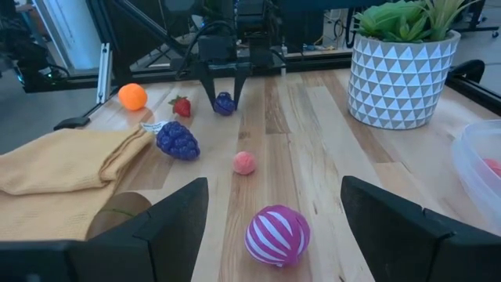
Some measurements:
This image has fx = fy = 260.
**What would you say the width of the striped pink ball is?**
0.048 m

